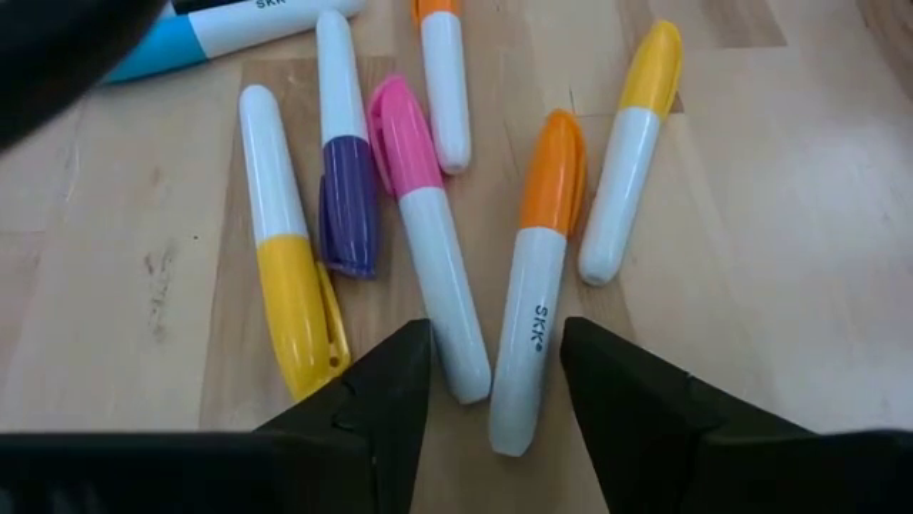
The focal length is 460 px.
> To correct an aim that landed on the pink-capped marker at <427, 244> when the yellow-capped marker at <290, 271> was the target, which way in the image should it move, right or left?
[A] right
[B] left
[B] left
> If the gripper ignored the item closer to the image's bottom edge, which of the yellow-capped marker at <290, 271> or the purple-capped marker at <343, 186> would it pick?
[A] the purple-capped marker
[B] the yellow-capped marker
[A] the purple-capped marker
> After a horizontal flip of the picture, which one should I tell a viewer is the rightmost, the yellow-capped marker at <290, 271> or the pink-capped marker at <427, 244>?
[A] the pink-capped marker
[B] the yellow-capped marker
[B] the yellow-capped marker
